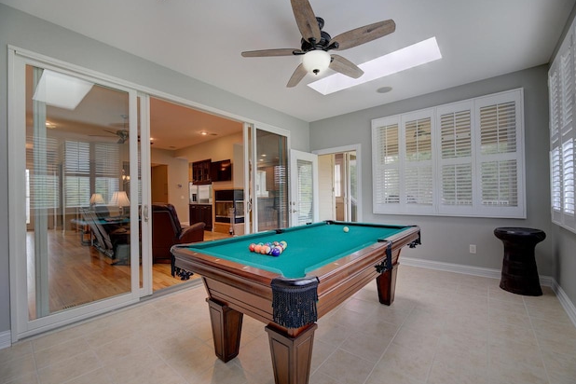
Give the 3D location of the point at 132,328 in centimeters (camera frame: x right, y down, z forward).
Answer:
(-135, 119, 217)

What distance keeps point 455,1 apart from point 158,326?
3.69 m

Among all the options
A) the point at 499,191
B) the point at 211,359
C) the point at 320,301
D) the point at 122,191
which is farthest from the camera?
the point at 499,191

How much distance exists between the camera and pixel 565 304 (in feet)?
7.69

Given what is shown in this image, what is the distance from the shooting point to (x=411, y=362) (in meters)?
1.66

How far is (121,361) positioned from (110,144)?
2.02 meters

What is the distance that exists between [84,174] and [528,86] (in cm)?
515

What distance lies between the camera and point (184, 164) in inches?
355

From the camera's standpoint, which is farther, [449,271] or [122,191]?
[449,271]

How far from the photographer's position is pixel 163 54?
272cm

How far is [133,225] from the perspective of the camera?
267cm

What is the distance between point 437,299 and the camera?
2621mm

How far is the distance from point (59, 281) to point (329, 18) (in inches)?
132

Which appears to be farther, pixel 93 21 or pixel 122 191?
pixel 122 191

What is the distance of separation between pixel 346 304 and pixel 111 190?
8.90ft

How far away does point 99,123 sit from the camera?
2.54 metres

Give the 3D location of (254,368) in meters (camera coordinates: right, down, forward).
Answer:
(-0.22, 1.17, 1.64)

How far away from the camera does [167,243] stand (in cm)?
416

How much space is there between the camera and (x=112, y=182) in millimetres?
2609

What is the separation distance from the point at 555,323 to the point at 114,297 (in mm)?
4040

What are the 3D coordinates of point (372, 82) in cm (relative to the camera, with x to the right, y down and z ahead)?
(114, -148, 335)

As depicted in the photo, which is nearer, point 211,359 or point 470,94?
point 211,359

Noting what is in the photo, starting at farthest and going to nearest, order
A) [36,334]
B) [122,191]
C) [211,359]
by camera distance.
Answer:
[122,191], [36,334], [211,359]
